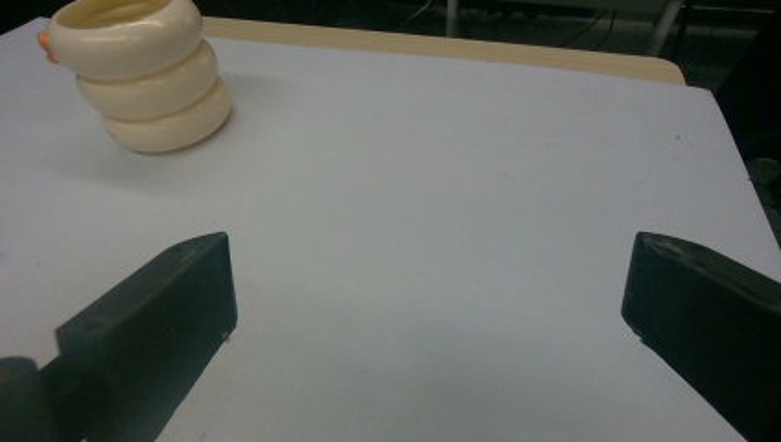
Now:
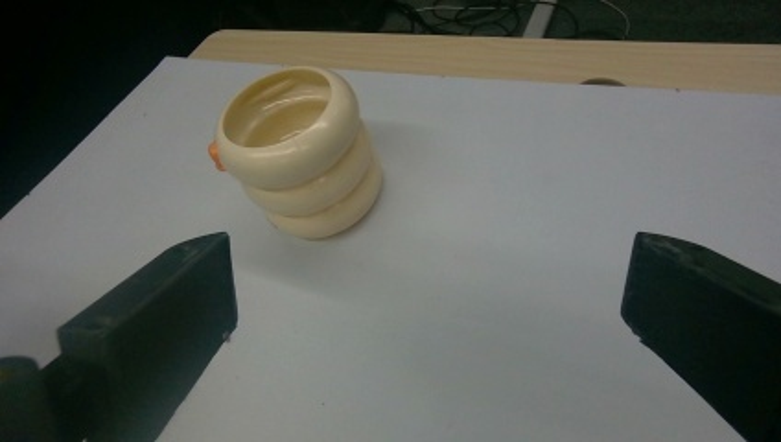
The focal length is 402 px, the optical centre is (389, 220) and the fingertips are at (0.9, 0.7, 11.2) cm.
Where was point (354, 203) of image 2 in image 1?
[195, 118]
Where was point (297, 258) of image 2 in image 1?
[132, 170]
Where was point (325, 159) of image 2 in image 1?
[159, 56]
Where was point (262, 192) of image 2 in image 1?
[94, 86]
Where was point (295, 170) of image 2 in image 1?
[126, 60]
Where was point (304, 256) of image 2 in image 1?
[140, 169]
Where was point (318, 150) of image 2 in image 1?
[151, 45]
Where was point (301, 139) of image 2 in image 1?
[132, 29]
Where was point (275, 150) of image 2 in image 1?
[105, 35]
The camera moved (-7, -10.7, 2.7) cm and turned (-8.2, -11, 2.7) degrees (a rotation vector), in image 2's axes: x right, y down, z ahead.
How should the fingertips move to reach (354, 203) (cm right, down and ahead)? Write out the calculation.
Same point in image 1: (195, 118)
Lens distortion: small
With the camera's turn undone = (195, 118) rotated by (8.2, 11, -2.7) degrees = (271, 71)
Disparity in y = 71 − 203 = -132 px
Pixels from centre = 71 − 220 = -149 px
Depth = (focal length × move down − pixels from centre × move ahead) / disparity = (402 × (-10.7) − (-149) × 2.7) / (-132) = (-4301.4 − (-402.3)) / (-132) = -3899.1 / (-132) = 29.5 cm
Right of the camera = (x − centre x) × depth / focal length = (354 − 389) × 29.5 / 402 = -2.6 cm
Down from the camera = (y − centre y) × depth / focal length = (203 − 220) × 29.5 / 402 = -1.2 cm
Offset = (right, down, depth) − fingertips = (-2.6, -1.2, 29.5) − (0.9, 0.7, 11.2) = (-3.5, -1.9, 18.3) cm
Would closing now pinch that exact spot? no
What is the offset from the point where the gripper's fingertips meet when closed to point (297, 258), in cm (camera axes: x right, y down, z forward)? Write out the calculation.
Same point in image 1: (132, 170)
Lens distortion: small
With the camera's turn undone = (132, 170) rotated by (8.2, 11, -2.7) degrees = (222, 127)
Disparity in y = 127 − 258 = -131 px
Pixels from centre = 127 − 220 = -93 px
Depth = (focal length × move down − pixels from centre × move ahead) / disparity = (402 × (-10.7) − (-93) × 2.7) / (-131) = (-4301.4 − (-251.1)) / (-131) = -4050.3 / (-131) = 30.9 cm
Right of the camera = (x − centre x) × depth / focal length = (297 − 389) × 30.9 / 402 = -7.1 cm
Down from the camera = (y − centre y) × depth / focal length = (258 − 220) × 30.9 / 402 = 2.9 cm
Offset = (right, down, depth) − fingertips = (-7.1, 2.9, 30.9) − (0.9, 0.7, 11.2) = (-8.0, 2.2, 19.7) cm
Would closing now pinch that exact spot? no
